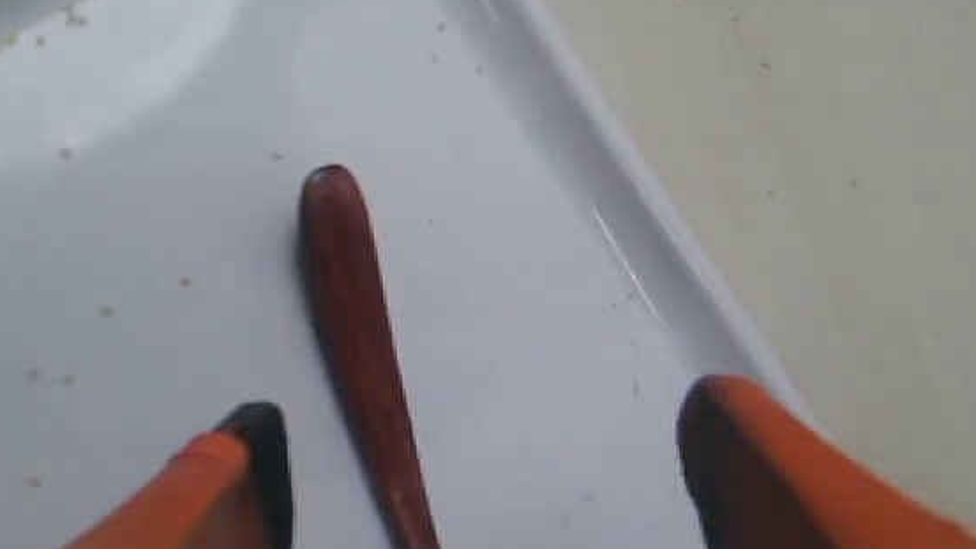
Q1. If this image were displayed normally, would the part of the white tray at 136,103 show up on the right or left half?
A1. left

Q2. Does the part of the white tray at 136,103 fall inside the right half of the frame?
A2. no

